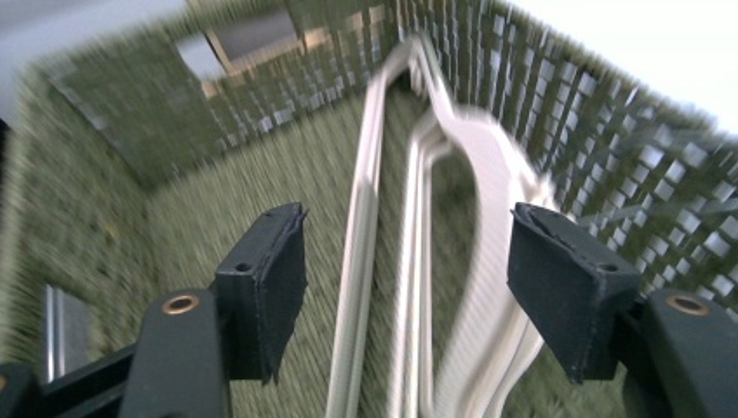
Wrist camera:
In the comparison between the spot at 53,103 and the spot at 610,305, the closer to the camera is the spot at 610,305.
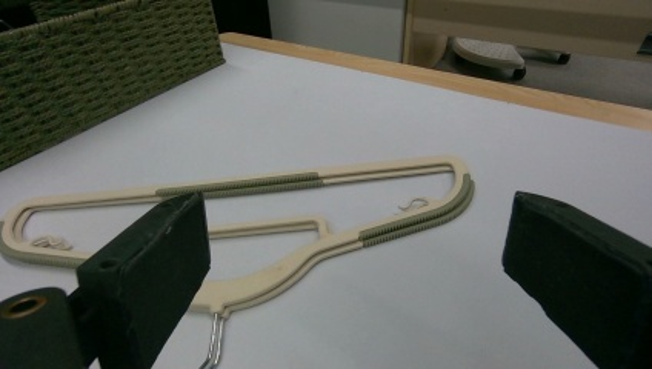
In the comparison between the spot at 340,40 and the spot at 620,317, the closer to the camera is the spot at 620,317.
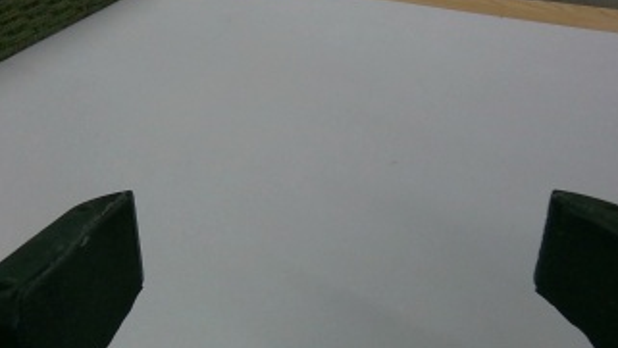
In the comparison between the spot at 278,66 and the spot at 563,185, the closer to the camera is the spot at 563,185.
